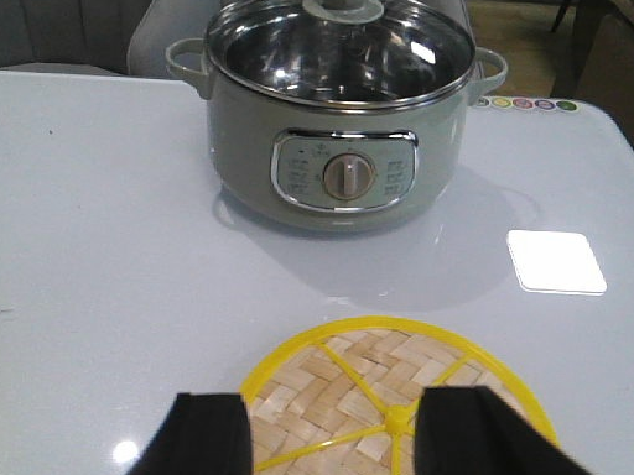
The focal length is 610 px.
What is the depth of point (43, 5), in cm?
131.6
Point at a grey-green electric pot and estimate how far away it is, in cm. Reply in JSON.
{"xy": [390, 103], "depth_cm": 46.7}
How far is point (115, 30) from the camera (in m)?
1.313
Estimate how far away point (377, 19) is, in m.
0.523
